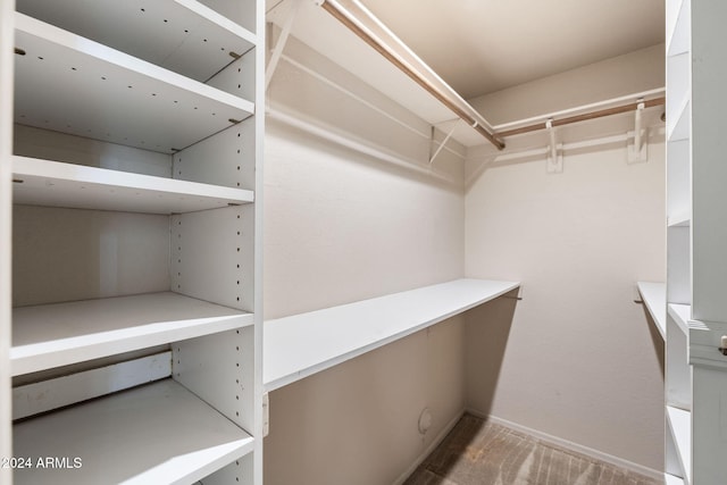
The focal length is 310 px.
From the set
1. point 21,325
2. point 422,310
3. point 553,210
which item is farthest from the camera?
point 553,210

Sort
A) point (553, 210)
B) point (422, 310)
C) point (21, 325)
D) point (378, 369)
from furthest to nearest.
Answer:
point (553, 210) > point (378, 369) > point (422, 310) > point (21, 325)

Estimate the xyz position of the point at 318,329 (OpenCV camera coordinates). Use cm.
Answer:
(-14, 28, 100)

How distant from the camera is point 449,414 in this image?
2170 mm

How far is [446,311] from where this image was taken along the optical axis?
4.03 feet

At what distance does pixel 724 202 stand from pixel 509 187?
1663 mm

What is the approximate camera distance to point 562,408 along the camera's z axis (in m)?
2.02

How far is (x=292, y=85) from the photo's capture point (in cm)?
114

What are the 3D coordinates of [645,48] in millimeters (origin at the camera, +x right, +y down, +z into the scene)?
(1598, -1100, 1772)

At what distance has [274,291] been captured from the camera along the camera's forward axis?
42.6 inches

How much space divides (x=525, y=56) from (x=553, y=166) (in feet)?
2.27

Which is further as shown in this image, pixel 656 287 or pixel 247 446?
pixel 656 287

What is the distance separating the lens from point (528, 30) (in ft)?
5.16

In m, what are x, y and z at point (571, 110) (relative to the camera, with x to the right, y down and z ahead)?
(1.11, -0.70, 1.67)

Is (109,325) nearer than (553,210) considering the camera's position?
Yes

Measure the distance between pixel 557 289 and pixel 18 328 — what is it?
239 cm

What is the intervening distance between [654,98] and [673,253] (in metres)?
1.08

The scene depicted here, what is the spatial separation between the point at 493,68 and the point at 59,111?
6.91ft

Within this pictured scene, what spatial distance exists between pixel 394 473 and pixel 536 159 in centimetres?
208

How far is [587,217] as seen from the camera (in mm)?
1942

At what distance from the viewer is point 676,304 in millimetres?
896

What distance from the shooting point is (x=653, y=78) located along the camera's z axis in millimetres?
1765

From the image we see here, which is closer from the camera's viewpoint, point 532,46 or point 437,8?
point 437,8
